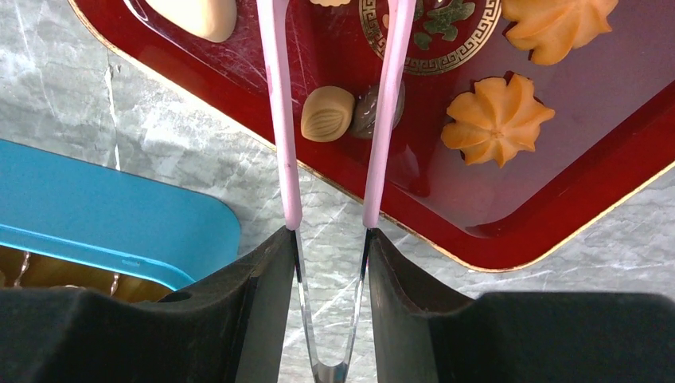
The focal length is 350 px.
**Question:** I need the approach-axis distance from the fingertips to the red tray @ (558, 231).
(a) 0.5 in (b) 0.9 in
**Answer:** (a) 0.5 in

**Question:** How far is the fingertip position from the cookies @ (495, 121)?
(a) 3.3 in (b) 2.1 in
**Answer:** (a) 3.3 in

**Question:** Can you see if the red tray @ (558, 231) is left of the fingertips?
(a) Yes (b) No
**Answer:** (b) No

